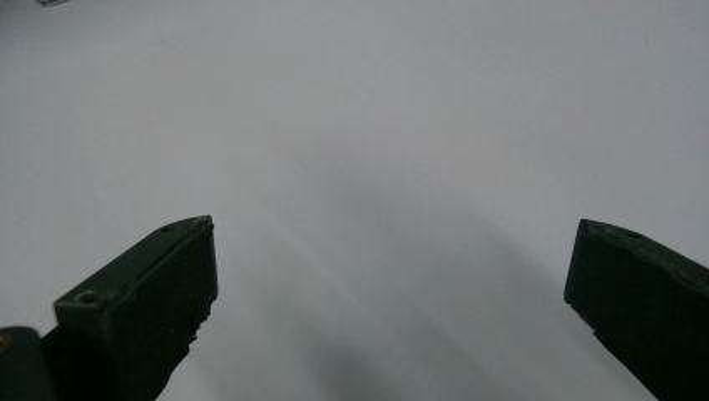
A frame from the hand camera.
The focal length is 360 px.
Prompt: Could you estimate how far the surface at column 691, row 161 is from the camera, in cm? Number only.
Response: 17.3

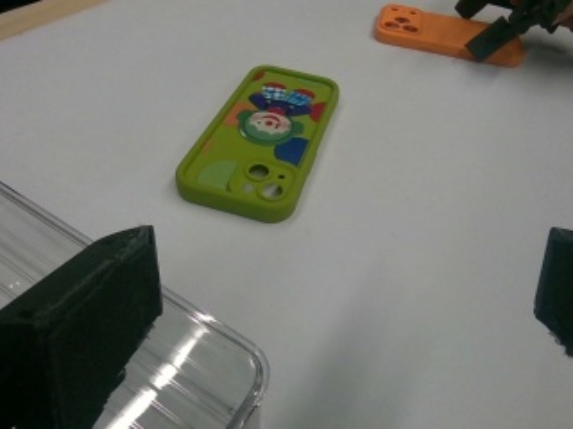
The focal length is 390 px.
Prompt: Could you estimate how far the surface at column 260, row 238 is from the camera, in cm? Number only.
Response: 22.6

